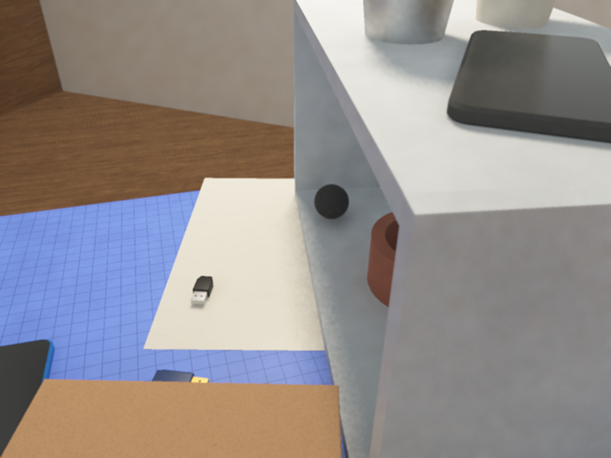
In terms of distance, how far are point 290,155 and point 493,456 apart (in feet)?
8.28

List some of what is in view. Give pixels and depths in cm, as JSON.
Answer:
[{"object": "phone", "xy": [534, 85], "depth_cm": 24.2}, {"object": "USB stick", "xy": [202, 289], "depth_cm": 45.9}]

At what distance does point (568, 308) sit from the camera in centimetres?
19.0

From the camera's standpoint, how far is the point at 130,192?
236.0 centimetres

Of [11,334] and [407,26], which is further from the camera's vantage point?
[11,334]

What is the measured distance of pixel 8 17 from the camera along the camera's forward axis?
3059 mm

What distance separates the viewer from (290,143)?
9.291 ft

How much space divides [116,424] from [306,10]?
34.8 cm

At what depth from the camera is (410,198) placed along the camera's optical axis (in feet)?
0.55

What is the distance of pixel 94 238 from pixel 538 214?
48.1 cm

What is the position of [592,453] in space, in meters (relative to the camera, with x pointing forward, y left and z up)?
(0.249, -0.140, -0.109)

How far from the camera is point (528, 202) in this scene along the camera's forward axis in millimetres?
166

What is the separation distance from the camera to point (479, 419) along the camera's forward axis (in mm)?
223

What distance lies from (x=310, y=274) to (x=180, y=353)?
14.4 centimetres

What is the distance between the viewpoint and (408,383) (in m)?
0.20

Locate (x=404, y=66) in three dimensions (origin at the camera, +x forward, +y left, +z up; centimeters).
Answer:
(29.6, -5.7, 9.4)

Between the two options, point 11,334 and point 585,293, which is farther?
point 11,334
